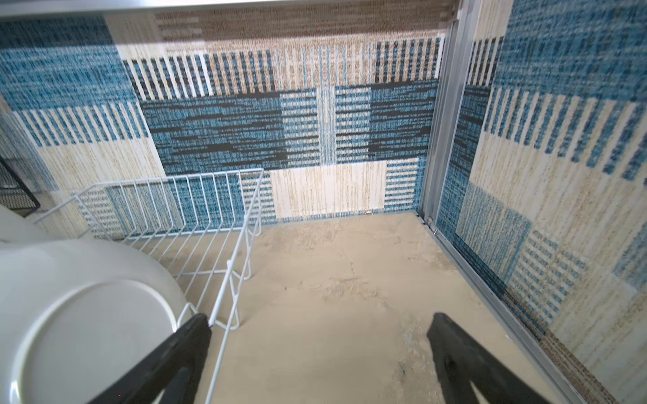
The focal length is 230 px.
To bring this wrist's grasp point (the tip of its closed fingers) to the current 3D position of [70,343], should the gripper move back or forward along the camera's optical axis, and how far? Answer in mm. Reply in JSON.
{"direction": "forward", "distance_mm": 64}

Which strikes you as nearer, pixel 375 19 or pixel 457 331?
pixel 457 331

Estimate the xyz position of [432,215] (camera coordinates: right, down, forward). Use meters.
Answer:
(0.256, 0.035, 0.521)

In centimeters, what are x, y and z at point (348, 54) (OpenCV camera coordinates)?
(5.1, -23.9, 40.2)

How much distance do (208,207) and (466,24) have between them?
0.58 metres

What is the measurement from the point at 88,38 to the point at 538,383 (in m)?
0.73

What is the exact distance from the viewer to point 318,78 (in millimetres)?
415

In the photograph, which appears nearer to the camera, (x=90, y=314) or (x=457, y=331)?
(x=457, y=331)

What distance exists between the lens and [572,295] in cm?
26.0

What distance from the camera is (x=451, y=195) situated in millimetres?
468

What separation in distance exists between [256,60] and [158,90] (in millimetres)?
182

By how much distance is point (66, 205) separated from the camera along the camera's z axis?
0.48m

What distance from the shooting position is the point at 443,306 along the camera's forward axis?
1.026ft

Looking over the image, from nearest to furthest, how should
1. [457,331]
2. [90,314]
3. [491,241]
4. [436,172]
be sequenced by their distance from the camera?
1. [457,331]
2. [90,314]
3. [491,241]
4. [436,172]

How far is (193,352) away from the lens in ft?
0.28

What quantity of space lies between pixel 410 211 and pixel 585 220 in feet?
1.00

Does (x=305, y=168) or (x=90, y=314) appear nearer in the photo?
(x=90, y=314)

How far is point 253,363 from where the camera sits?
0.871 ft

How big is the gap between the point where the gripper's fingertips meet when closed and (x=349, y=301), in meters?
0.25

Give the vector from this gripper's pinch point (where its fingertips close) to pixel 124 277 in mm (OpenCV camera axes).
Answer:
(-178, 16, 113)

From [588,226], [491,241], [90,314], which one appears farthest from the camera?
[491,241]

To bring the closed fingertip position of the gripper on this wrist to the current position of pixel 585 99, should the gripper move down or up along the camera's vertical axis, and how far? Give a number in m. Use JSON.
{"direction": "up", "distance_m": 0.146}

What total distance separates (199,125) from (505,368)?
49.8cm

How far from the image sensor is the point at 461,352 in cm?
7.3

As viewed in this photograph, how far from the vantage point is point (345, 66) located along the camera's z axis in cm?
41.0

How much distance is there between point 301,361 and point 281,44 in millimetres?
443

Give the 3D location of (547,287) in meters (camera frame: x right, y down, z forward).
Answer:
(0.288, 0.105, 0.287)
